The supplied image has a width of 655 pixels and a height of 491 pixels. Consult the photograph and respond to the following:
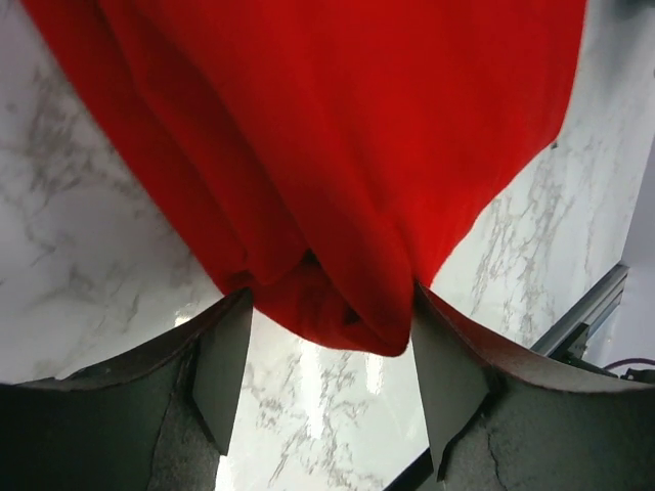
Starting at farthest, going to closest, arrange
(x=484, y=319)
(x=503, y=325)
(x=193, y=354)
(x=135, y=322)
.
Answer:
(x=503, y=325) → (x=484, y=319) → (x=135, y=322) → (x=193, y=354)

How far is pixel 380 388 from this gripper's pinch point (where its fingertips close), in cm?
13.3

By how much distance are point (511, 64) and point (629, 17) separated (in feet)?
0.935

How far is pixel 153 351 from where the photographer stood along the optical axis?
3.45 inches

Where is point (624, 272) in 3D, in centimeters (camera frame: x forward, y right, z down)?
(68.5, 50.4, 4.4)

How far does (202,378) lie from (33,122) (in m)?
0.081

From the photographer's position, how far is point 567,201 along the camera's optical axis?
0.394 metres

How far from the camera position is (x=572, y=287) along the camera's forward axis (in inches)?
19.49

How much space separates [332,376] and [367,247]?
114 millimetres

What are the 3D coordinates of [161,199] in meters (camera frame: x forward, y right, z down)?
(0.130, -0.056, -0.015)

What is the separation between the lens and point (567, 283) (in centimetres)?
47.2

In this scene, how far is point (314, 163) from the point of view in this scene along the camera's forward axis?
124mm

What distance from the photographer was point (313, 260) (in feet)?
0.487

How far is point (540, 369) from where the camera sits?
0.247ft

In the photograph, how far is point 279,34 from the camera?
11.8 centimetres

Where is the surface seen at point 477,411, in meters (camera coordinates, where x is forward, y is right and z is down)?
(0.080, 0.029, 0.033)

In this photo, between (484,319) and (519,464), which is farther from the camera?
(484,319)

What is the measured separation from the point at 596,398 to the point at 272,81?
0.107 metres

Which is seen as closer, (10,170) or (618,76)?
(10,170)

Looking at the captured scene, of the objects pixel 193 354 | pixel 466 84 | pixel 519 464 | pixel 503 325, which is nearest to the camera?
pixel 519 464

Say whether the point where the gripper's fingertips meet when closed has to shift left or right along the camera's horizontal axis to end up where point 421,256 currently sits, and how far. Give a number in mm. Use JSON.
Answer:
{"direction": "right", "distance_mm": 36}

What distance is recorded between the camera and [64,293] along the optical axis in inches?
4.76

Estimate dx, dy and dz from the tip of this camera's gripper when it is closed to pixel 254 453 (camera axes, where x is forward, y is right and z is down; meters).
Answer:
(0.046, -0.037, 0.083)

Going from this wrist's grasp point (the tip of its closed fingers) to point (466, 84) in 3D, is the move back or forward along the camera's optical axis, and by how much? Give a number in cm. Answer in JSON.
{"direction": "forward", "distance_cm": 3.6}

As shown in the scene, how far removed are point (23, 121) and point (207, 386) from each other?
0.275ft

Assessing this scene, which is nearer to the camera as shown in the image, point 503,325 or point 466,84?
point 466,84
